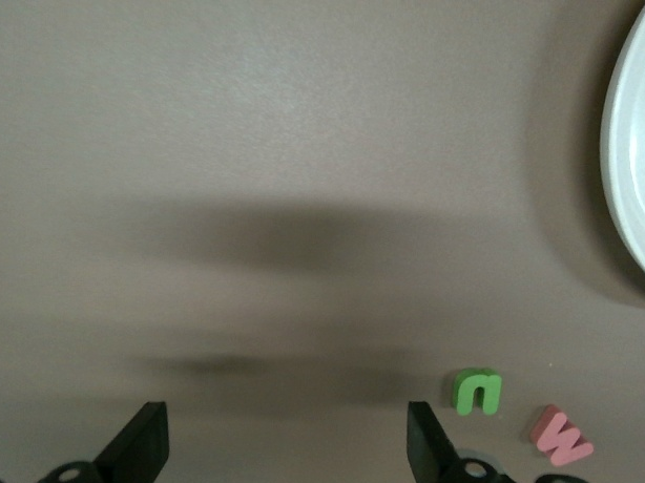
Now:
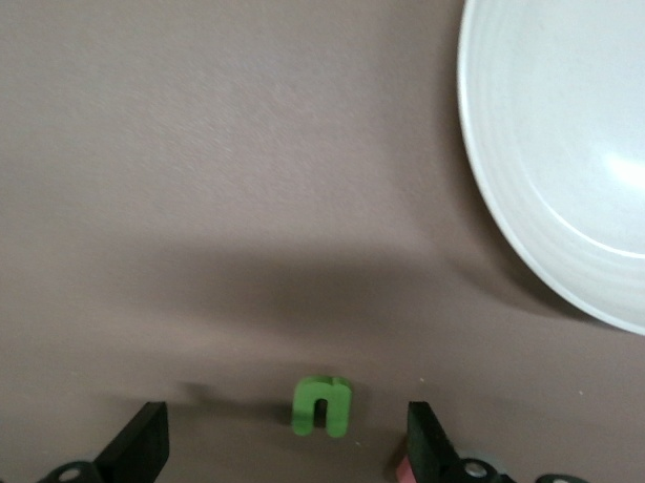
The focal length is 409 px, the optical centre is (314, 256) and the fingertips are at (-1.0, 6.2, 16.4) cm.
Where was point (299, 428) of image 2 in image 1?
[462, 409]
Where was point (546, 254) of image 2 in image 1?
out of view
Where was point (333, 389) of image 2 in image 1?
[489, 379]
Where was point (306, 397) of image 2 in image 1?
[469, 386]
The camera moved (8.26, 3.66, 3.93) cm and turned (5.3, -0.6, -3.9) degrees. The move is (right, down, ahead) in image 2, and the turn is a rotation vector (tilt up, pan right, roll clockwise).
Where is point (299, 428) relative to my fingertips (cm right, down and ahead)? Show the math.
Same point in image 1: (462, 409)
Lens distortion: small
Without the rotation = (462, 409) rotated by (-5.3, 0.6, 3.9) degrees = (461, 465)
Disparity in x = 461 - 299 = 162 px
Pixels from centre = 461 - 314 = 147 px
Depth = (focal length × move right - pixels from centre × move ahead) / disparity = (409 × 8.26 - 147 × 3.93) / 162 = (3378.34 - 577.71) / 162 = 2800.63 / 162 = 17.3 cm
Right of the camera = (x - centre x) × depth / focal length = (299 - 314) × 17.3 / 409 = -0.6 cm
Down from the camera = (y - centre y) × depth / focal length = (428 - 256) × 17.3 / 409 = 7.3 cm
From the fingertips = (right, down, depth) - fingertips = (-0.6, 7.3, 17.3) - (-1.0, 6.2, 16.4) = (0.4, 1.1, 0.9) cm
Between the fingers? maybe
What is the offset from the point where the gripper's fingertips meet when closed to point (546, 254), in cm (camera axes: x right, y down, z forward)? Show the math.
Same point in image 1: out of view, so can't triangulate
Depth by eye ≈ 15.3 cm
Right of the camera = (x - centre x) × depth / focal length = (546 - 314) × 15.3 / 409 = 8.7 cm
Down from the camera = (y - centre y) × depth / focal length = (254 - 256) × 15.3 / 409 = -0.1 cm
From the fingertips = (right, down, depth) - fingertips = (8.7, -0.1, 15.3) - (-1.0, 6.2, 16.4) = (9.7, -6.3, -1.1) cm
Between the fingers? no
